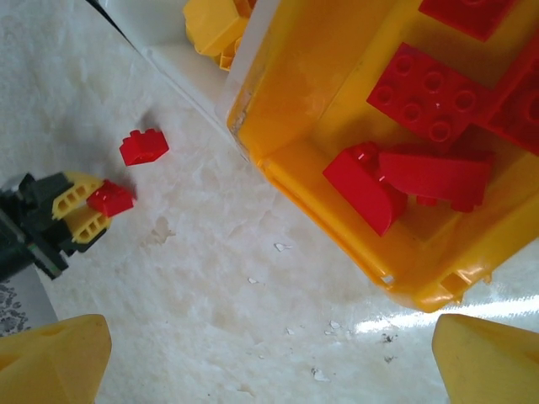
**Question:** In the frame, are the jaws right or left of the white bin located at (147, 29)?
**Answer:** right

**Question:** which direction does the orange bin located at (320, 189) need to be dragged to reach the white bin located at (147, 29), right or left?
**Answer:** left

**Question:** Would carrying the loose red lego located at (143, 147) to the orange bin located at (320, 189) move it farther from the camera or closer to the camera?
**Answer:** closer

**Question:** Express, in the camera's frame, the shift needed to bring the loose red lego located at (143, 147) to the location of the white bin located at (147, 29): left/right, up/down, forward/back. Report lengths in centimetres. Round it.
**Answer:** 3 right, 6 up, 8 back

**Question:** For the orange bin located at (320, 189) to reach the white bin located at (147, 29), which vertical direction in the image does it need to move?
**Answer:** up

